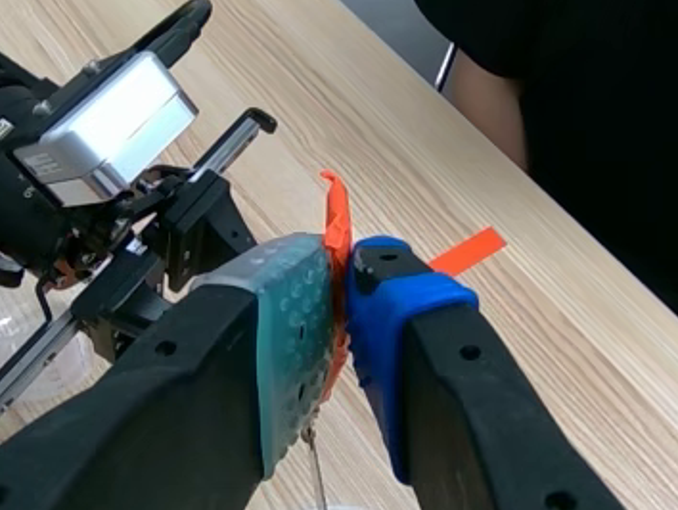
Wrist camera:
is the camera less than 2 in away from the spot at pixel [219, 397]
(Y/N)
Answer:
N.
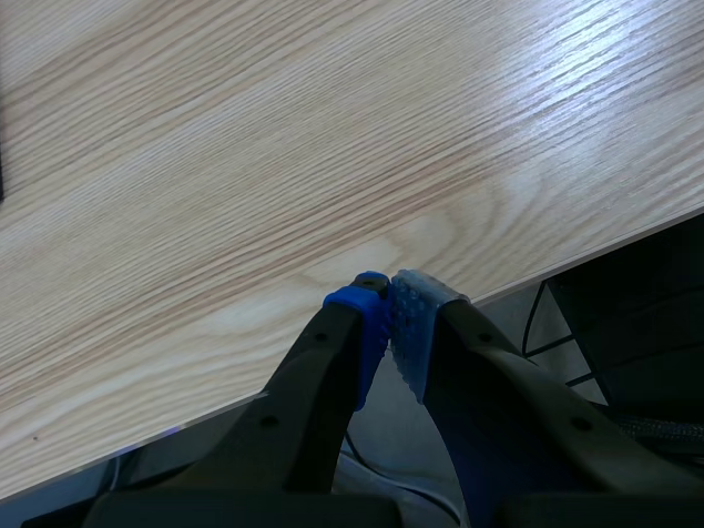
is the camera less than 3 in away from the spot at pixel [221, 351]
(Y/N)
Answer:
N.
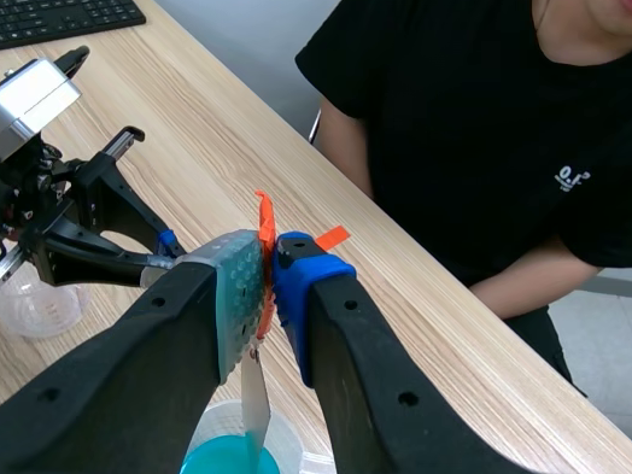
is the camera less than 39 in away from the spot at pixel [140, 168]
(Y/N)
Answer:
Y.
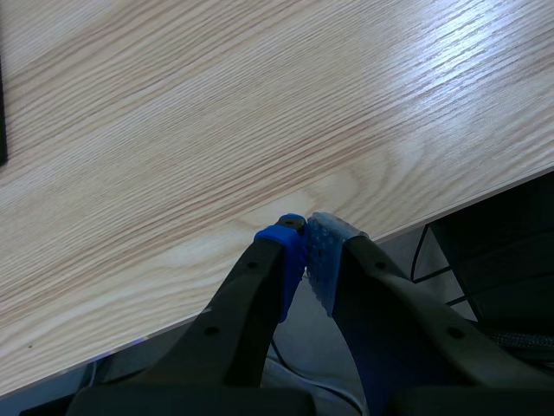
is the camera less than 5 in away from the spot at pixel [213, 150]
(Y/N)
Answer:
N.
